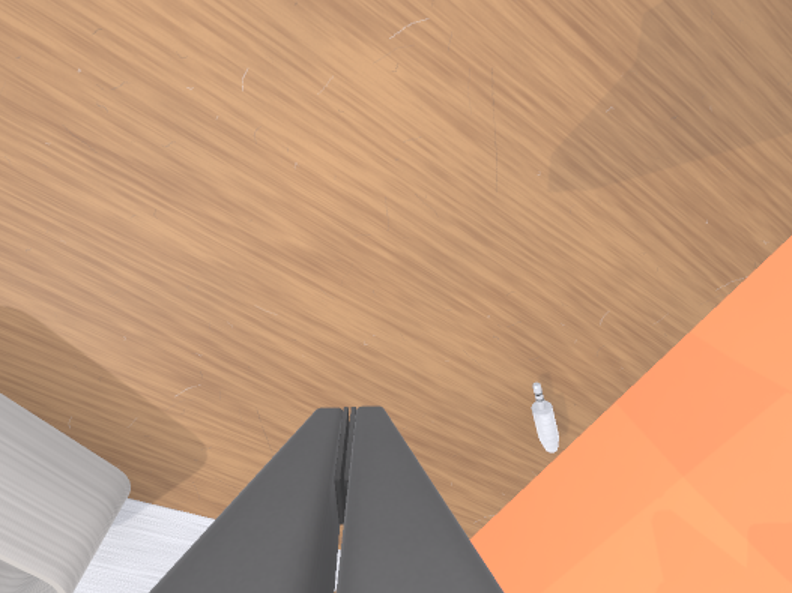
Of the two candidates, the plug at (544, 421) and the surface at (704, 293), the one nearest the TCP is the plug at (544, 421).
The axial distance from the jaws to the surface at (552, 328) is 8 cm.
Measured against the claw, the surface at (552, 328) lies right.
